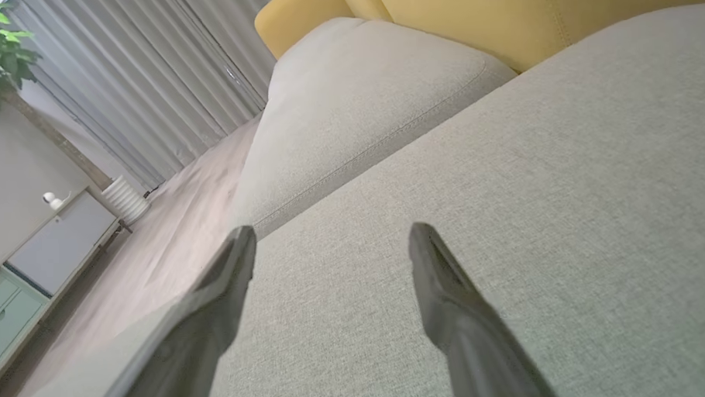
1. Do you think the spot at pixel 175,37 or the spot at pixel 435,143 is closer to the camera? Answer in a sentence.
The spot at pixel 435,143 is the nearer one.
2. What's the depth to the spot at pixel 287,173 in m? Tell me briefly.
Close to 0.653 meters.
3. Would you say the spot at pixel 47,147 or the spot at pixel 490,127 is farther from the camera? Tell me briefly.
the spot at pixel 47,147
4. Guess how far the spot at pixel 359,47 is from the lens. (in m) Tell me briefly.
Close to 1.049 meters.
5. How much is the distance from the spot at pixel 695,316 to the spot at pixel 175,37 in m? Tell me briefly.
About 3.884 meters, straight-line.
6. Can you estimate how far the spot at pixel 47,147 is from the spot at pixel 287,173 in m? Tell me briefly.
About 3.373 meters apart.
